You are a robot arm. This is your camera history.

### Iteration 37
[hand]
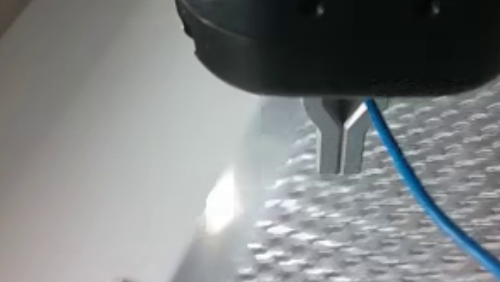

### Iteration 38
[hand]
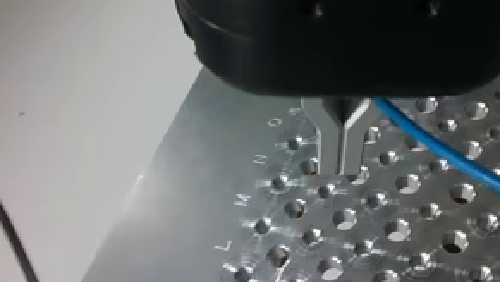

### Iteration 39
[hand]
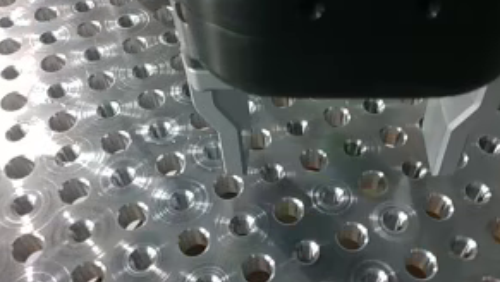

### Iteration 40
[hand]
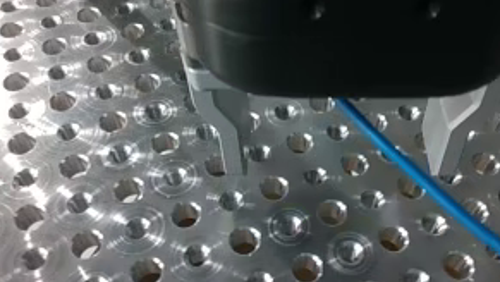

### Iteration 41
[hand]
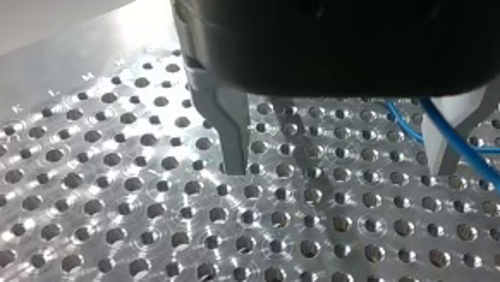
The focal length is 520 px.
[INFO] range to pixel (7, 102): 297 mm.
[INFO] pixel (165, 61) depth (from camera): 317 mm.
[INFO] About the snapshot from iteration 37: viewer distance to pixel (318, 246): 357 mm.
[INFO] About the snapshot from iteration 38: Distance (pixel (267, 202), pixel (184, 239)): 35 mm.
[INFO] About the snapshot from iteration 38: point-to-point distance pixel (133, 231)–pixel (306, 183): 73 mm.
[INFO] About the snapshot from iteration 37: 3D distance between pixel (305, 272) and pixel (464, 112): 161 mm.
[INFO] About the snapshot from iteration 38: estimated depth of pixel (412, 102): 221 mm.
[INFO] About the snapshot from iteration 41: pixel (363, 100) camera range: 290 mm.
